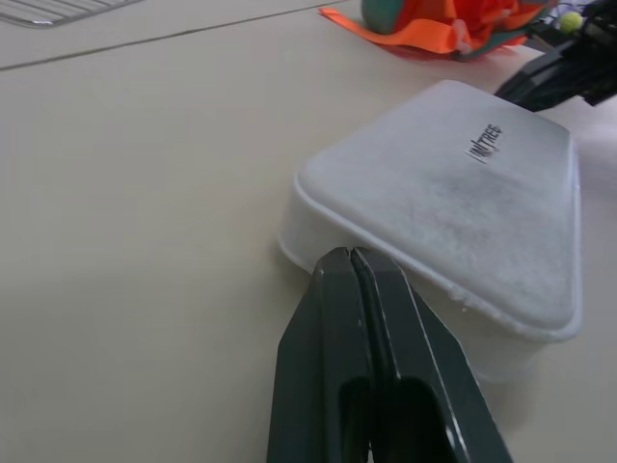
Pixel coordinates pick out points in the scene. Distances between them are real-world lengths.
### Distance from the spot at pixel (389, 262) to the spot at pixel (408, 29)?
Around 33 cm

### Tell me whether the spot at pixel (480, 180) is closer to the camera than the spot at pixel (547, 335).
Nope

### Can you tell how far the spot at pixel (434, 226) is from the camera?
Around 10 cm

### Determine the distance from the spot at pixel (414, 330) to the spot at pixel (480, 180).
Around 9 cm

### Which has more distance from the camera: the spot at pixel (481, 257) or the spot at pixel (408, 29)?
The spot at pixel (408, 29)

### How far away from the viewer does the spot at pixel (389, 262) sit?
Around 8 cm

### Say the depth of the spot at pixel (414, 330).
Around 6 cm

### Based on this photo, what's the distance between the spot at pixel (547, 335) and the spot at pixel (434, 226)?
Around 4 cm

